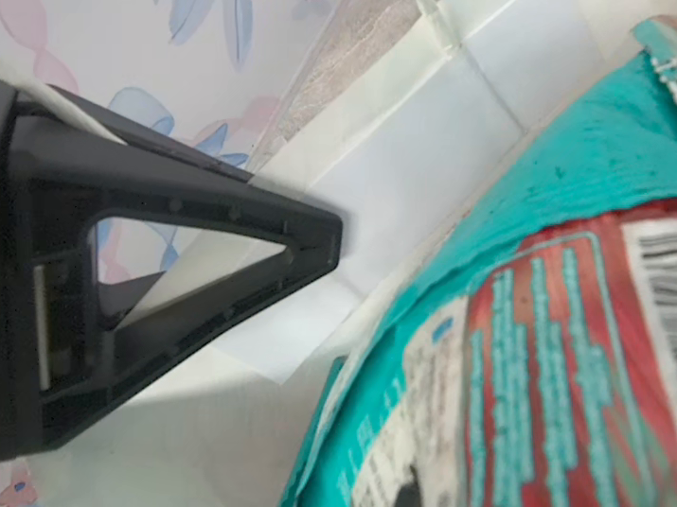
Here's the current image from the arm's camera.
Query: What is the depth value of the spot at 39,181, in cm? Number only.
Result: 12.9
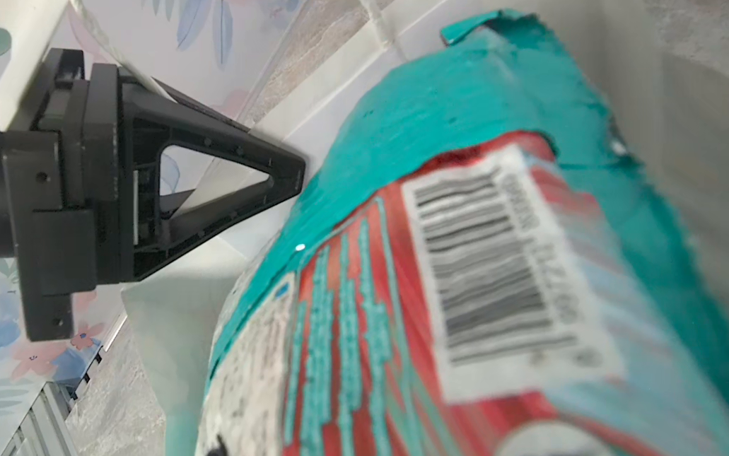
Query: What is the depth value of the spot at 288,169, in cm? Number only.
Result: 18.6
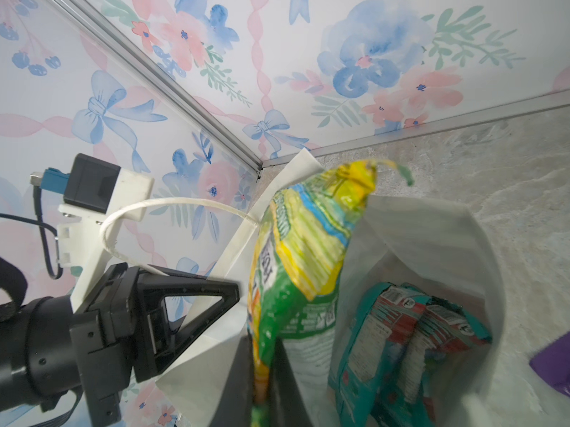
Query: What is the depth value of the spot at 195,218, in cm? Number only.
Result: 60.4
